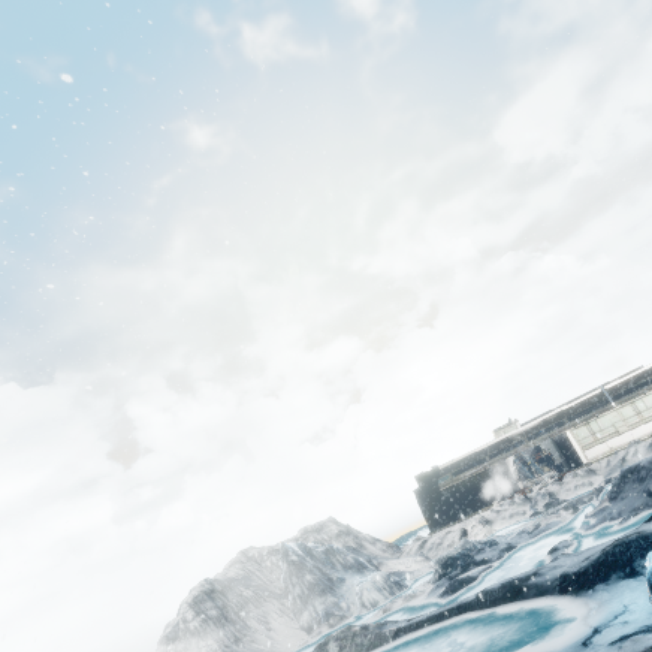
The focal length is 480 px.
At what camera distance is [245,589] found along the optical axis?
3113 cm

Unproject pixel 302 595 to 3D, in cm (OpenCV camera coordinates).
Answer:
(-126, 1683, 3005)

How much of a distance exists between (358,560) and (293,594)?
197 inches

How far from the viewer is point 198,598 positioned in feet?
93.4

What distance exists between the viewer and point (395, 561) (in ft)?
113

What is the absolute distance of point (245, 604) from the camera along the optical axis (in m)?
29.7

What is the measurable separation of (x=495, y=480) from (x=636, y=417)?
11.8 metres

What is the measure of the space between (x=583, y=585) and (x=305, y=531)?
92.5 ft

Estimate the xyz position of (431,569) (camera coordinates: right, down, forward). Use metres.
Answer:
(6.78, 15.32, 29.74)

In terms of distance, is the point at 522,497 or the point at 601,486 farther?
the point at 522,497

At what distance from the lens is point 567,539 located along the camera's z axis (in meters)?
20.8

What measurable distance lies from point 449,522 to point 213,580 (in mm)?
19927

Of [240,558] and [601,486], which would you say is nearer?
[601,486]

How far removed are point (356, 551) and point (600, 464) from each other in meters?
19.5

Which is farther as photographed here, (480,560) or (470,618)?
(480,560)

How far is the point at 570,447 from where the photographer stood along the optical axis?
119ft

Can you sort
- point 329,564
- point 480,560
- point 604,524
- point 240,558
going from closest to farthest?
point 604,524 → point 480,560 → point 329,564 → point 240,558

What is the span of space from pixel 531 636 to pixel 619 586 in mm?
2786

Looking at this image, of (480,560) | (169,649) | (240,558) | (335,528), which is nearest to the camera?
(480,560)

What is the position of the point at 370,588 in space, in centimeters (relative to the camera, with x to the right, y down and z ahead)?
(270, 1518, 2758)

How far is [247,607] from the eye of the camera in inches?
1160

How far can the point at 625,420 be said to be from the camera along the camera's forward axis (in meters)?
34.5

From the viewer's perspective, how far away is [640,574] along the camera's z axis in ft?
40.3
